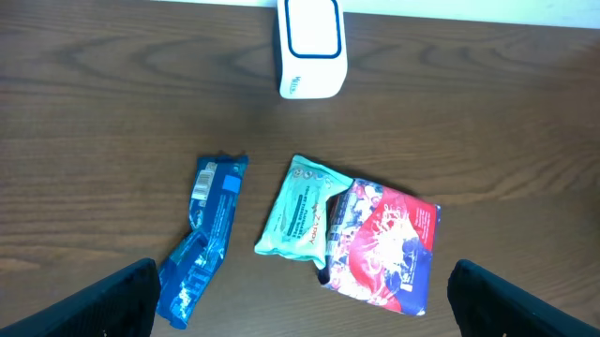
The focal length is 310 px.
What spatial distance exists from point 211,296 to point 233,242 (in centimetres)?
6.1

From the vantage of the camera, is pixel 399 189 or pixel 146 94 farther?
pixel 399 189

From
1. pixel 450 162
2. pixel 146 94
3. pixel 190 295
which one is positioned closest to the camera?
pixel 190 295

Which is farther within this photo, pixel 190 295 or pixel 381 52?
pixel 381 52

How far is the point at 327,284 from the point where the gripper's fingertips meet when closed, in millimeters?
247

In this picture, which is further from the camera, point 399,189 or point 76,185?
point 399,189

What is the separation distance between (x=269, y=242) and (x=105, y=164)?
210mm

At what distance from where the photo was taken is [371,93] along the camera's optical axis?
1.551 ft

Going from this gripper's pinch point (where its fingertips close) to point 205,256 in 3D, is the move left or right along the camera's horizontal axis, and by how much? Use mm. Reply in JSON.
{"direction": "left", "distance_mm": 100}

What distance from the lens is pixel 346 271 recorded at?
1.046 ft

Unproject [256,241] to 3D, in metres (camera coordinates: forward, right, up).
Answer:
(0.361, -0.055, -0.086)

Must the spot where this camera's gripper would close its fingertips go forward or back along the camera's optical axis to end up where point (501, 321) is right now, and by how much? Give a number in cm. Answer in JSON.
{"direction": "back", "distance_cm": 2.4}

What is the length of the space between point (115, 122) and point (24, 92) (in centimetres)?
10.5

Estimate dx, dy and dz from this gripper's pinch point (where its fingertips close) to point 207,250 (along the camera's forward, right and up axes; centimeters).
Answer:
(22.2, -9.8, -5.1)

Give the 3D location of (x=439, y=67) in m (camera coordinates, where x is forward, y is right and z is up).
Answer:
(0.525, 0.237, 0.176)

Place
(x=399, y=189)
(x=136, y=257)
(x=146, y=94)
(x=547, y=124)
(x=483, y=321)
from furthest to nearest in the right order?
(x=547, y=124), (x=399, y=189), (x=146, y=94), (x=136, y=257), (x=483, y=321)

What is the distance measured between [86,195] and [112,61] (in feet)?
0.584

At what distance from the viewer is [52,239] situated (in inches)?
12.35

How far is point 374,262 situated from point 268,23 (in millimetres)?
379

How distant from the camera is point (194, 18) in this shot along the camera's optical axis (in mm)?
441

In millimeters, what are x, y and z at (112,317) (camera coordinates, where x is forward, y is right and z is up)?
(74, -47, -36)

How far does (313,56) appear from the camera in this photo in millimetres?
385

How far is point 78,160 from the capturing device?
0.344m

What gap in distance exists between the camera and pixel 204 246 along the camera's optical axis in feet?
1.037

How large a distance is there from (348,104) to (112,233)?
13.59 inches

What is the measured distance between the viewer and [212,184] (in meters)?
0.336

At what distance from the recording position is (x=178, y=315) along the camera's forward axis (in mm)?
297
